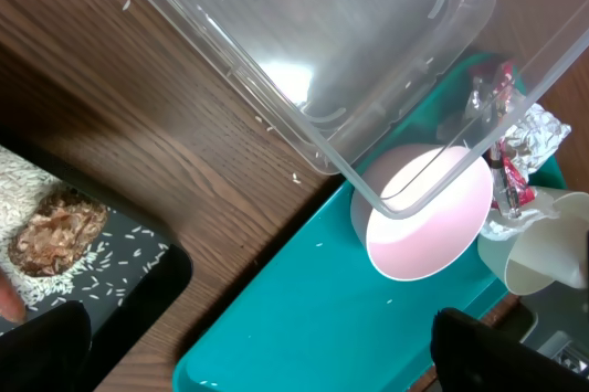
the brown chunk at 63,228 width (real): 36mm
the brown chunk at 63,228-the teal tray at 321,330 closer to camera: The brown chunk
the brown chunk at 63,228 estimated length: 63mm
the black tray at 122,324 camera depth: 275mm
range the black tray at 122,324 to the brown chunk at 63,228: 99mm
